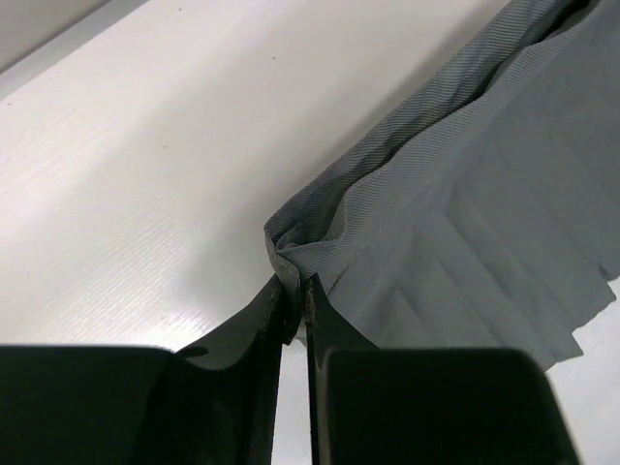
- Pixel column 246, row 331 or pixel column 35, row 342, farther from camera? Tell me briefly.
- The more distant is pixel column 35, row 342.
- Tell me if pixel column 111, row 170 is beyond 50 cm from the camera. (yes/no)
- no
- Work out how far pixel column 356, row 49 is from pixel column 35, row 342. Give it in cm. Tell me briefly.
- They're about 36.6 cm apart.
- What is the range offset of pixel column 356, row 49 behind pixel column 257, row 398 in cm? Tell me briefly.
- 29.5 cm.
